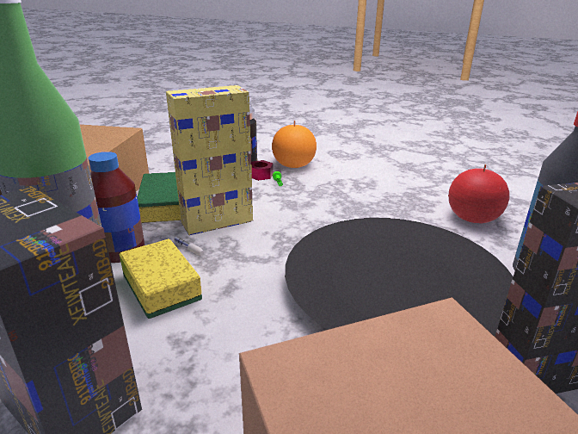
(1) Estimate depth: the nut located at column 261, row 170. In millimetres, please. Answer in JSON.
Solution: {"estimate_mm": 755}
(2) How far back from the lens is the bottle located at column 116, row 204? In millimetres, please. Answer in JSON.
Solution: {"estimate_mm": 512}
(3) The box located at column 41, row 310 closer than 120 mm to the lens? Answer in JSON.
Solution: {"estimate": false}
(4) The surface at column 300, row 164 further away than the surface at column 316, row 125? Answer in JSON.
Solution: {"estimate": false}
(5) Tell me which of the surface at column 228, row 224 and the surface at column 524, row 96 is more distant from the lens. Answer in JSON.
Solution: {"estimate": "surface at column 524, row 96"}
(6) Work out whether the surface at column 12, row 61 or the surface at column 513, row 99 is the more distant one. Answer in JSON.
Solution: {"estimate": "surface at column 513, row 99"}
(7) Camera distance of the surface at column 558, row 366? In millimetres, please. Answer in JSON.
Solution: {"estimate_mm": 358}
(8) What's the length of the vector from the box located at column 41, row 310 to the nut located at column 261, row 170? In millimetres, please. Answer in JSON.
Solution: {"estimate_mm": 516}
